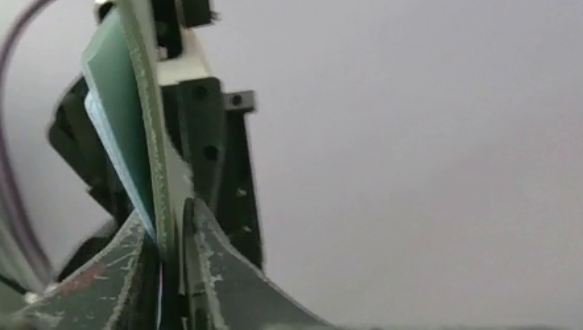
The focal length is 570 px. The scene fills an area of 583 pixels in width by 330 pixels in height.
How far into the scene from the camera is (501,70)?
2.318 feet

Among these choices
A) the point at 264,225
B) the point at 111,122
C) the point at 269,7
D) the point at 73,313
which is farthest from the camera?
the point at 264,225

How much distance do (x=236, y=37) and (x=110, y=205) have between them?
381 mm

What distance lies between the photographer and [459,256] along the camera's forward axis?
74.4 cm

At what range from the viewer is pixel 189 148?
258mm

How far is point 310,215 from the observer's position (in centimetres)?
73.5

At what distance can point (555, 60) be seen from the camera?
2.313ft

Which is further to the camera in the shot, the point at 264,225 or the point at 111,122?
the point at 264,225

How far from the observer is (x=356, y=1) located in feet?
2.260

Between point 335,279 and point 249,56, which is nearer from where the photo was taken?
point 249,56

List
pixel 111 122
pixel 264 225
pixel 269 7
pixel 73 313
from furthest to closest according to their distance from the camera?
pixel 264 225 → pixel 269 7 → pixel 111 122 → pixel 73 313

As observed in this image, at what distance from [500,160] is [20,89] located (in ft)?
1.970

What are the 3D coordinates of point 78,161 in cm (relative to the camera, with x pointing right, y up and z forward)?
(-14.4, 0.2, 36.9)

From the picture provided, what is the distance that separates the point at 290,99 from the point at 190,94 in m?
0.444

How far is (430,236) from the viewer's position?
740 mm

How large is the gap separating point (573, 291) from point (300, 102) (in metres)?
0.392

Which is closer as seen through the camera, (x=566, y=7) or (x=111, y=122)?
(x=111, y=122)

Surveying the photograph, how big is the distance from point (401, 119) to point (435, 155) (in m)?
0.059

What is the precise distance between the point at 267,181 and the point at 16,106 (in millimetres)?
341

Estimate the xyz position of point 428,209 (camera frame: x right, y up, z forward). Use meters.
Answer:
(0.160, -0.052, 0.734)

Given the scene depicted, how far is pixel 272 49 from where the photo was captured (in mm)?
697

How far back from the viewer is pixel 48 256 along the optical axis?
2.395 ft

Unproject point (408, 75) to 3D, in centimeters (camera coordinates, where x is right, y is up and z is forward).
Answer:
(13.5, 10.6, 70.6)
